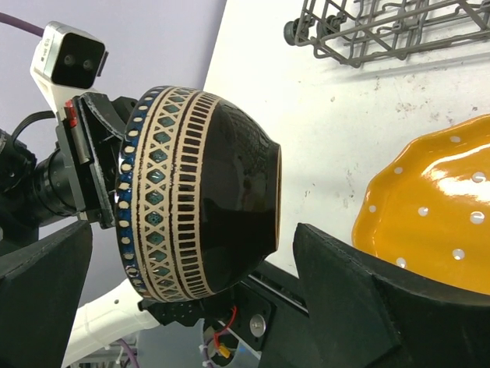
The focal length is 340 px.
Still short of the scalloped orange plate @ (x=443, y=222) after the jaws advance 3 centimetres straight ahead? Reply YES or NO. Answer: YES
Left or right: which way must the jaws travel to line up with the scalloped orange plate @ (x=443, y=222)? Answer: right
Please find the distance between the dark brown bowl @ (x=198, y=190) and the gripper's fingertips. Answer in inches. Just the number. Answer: 1.1
